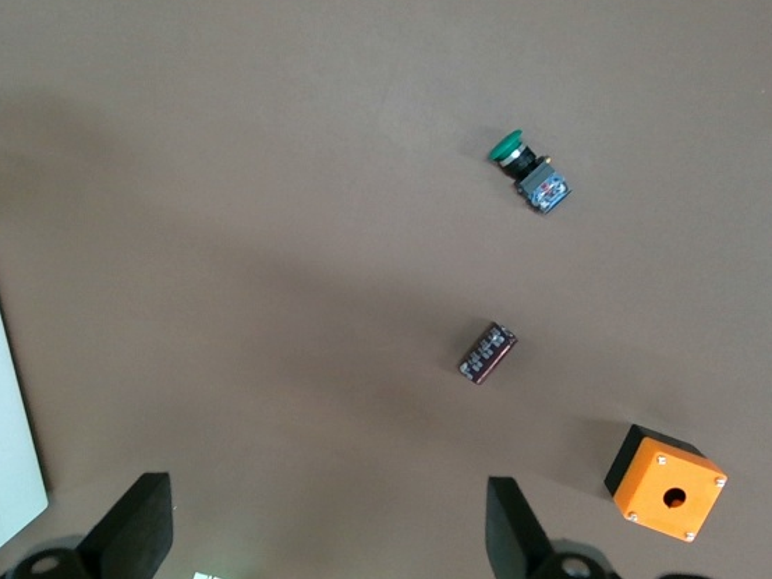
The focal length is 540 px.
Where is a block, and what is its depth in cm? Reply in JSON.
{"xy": [662, 483], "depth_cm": 51.7}
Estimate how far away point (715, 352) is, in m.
0.55
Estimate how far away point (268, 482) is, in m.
0.62
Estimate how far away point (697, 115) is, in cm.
50.4
